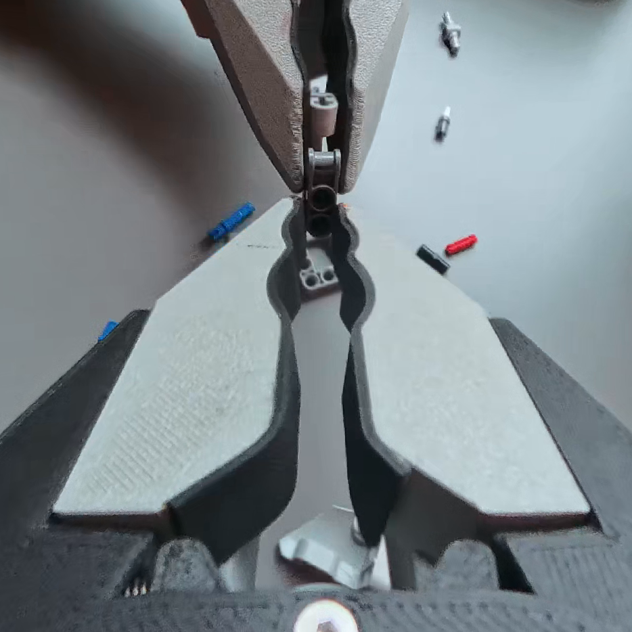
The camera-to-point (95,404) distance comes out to 3.2 in.
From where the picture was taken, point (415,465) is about 2.8 in away.
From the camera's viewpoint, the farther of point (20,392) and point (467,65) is point (467,65).
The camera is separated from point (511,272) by 9.7 in.
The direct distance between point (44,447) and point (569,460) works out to 2.7 in.
